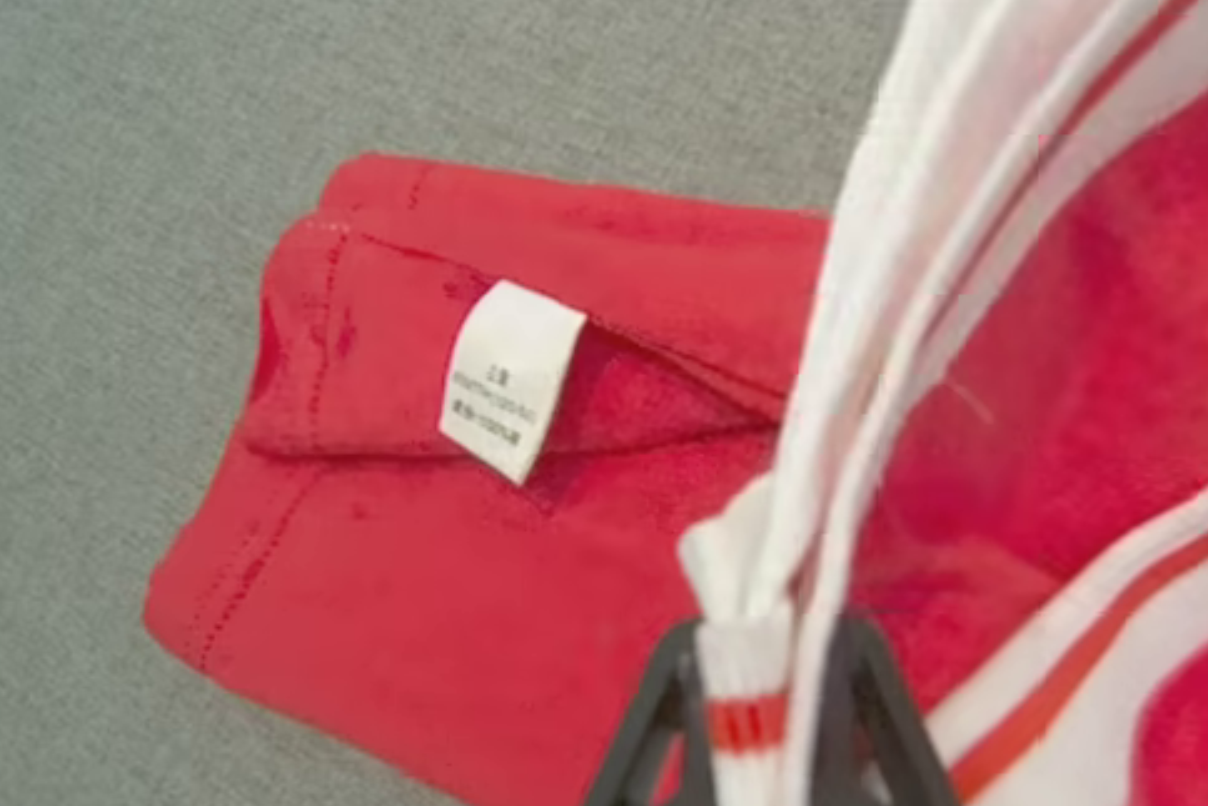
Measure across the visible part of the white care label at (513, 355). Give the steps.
Real size ≈ 3.1 cm
Edges: (476, 457), (536, 293)
Size in pixels = √((536 - 476)² + (457 - 293)²) = 175 px
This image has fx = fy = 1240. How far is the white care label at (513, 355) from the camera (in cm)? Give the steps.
Distance = focal length × real size / size in pixels = 1240 × 3.1 / 175 = 22.0 cm
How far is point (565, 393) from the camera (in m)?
0.224
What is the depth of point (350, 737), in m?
0.236
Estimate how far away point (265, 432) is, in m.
0.246
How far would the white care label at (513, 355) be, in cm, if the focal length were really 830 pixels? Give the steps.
Distance = focal length × real size / size in pixels = 830 × 3.1 / 175 = 14.7 cm
